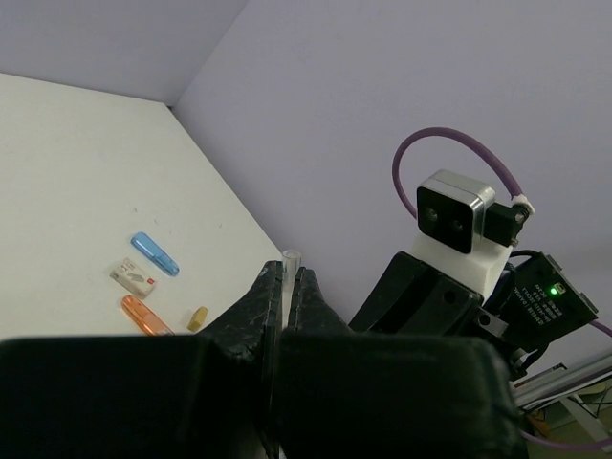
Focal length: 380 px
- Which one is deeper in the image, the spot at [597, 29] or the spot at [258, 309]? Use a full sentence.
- Given the spot at [258, 309] and the spot at [597, 29], the farther one from the lens is the spot at [597, 29].
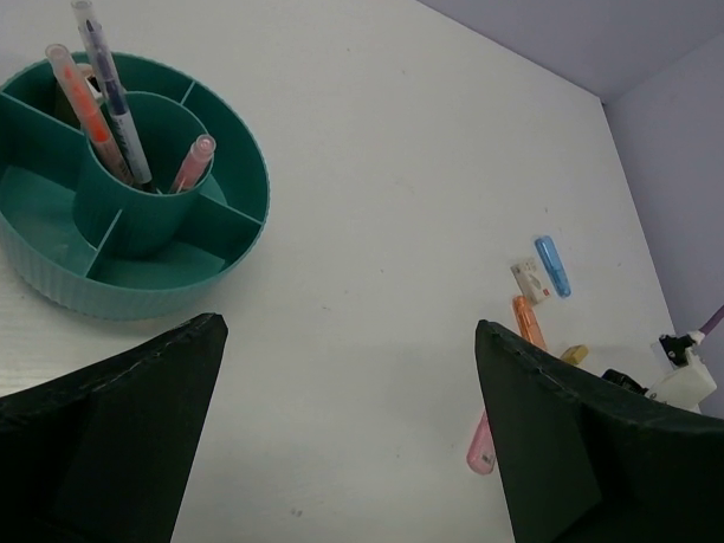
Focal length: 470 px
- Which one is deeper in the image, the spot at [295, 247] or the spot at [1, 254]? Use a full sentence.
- Given the spot at [1, 254] and the spot at [295, 247], the farther one from the lens is the spot at [295, 247].
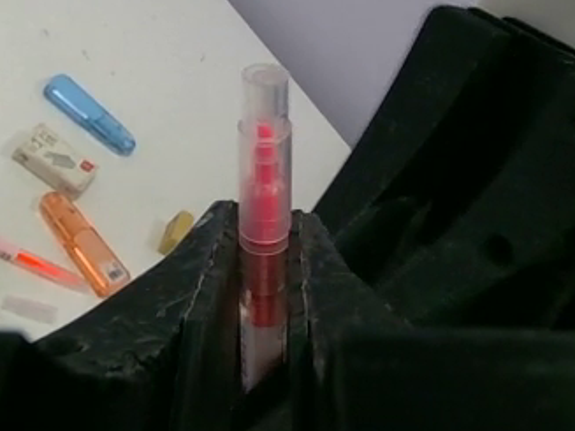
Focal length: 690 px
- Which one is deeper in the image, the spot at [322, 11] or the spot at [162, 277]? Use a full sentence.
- Given the spot at [162, 277] and the spot at [322, 11], the farther one from the lens is the spot at [322, 11].
